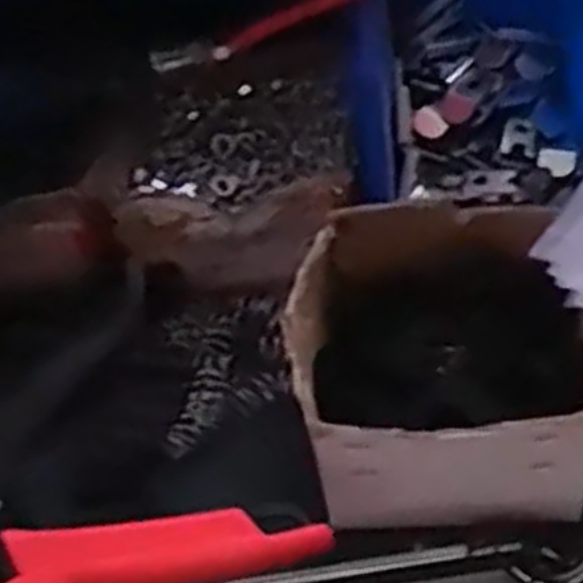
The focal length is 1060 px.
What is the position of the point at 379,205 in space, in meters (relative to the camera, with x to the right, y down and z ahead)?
(0.046, -0.044, 0.554)

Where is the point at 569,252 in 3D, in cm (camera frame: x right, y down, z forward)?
(12.7, -1.8, 47.6)

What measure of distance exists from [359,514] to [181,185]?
23.2cm

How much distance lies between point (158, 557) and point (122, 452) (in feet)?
0.404

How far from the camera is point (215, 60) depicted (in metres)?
0.631

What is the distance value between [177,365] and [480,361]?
0.165 meters

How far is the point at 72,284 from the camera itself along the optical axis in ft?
2.005

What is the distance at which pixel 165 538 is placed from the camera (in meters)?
0.425

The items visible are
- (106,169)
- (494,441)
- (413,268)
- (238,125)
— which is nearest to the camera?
(494,441)

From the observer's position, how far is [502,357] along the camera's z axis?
0.492 metres

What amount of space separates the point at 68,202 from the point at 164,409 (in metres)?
0.126

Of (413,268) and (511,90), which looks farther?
(511,90)

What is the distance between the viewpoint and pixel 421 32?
0.696 m

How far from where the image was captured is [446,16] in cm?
70.0

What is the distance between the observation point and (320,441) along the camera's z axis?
452 mm

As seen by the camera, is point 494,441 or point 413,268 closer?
point 494,441

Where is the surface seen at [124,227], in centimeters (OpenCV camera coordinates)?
(-8.6, -3.3, 58.6)

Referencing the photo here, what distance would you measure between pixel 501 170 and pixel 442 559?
25.7cm

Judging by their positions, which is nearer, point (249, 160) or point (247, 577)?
point (247, 577)

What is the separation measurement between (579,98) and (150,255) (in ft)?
0.922

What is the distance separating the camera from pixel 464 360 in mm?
498

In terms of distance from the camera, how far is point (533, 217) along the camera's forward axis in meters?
0.518

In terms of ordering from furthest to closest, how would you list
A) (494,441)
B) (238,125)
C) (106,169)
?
1. (238,125)
2. (106,169)
3. (494,441)
